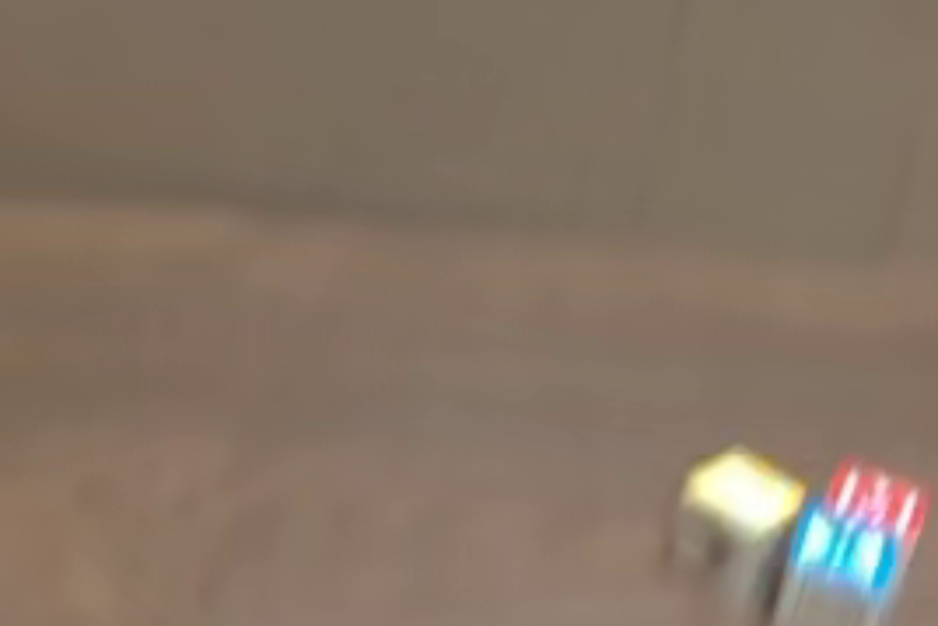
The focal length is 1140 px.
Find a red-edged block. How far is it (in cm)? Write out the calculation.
Location: (883, 498)
Endpoints: (830, 480), (921, 516)
Span in the image = √((921 - 830)² + (516 - 480)²) = 98 px
True span ≈ 3.1 cm
Depth = focal length × true span / span in the image = 1140 × 3.1 / 98 = 36.1 cm
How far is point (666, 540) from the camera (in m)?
0.400
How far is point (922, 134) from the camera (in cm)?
62.3
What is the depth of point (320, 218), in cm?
61.8
